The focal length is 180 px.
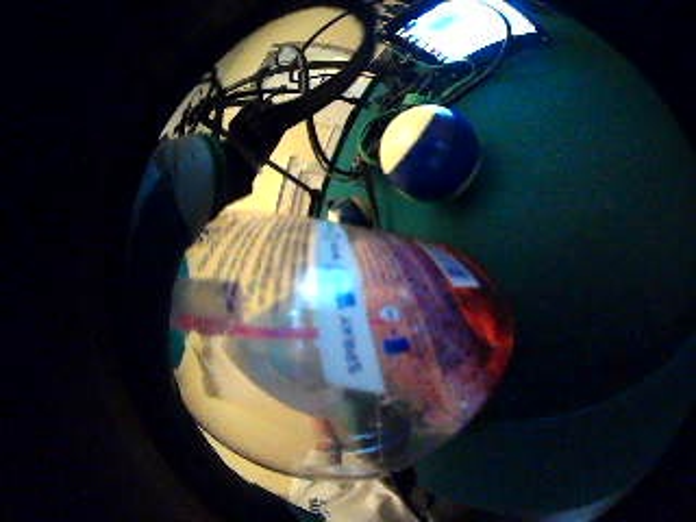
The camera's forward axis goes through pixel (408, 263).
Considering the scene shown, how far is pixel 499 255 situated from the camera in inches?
3.66

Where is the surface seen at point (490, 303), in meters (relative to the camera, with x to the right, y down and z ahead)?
(0.031, 0.015, 0.061)

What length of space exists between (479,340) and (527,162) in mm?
97

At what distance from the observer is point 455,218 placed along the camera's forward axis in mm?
121

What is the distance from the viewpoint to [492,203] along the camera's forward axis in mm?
97

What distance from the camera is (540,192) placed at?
7.1 cm

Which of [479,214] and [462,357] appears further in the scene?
[479,214]

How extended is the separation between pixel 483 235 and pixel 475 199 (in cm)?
2.6

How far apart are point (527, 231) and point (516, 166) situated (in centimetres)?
4.0

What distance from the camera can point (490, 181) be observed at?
0.097 meters

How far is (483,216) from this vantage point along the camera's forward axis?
0.102 metres

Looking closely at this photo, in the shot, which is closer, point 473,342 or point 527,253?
point 473,342

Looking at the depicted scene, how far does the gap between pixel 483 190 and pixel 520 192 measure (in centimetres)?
2.6

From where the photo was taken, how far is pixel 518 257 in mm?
83

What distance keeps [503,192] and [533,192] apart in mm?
19

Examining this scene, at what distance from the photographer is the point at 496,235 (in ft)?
0.311

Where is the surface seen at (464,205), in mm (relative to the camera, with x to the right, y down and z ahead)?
(39, -40, 115)

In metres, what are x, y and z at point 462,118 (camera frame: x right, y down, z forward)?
(0.030, -0.081, 0.074)

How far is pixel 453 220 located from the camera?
0.123m

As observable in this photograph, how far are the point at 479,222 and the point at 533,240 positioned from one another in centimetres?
3.8

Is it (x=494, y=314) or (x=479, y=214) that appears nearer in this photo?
(x=494, y=314)
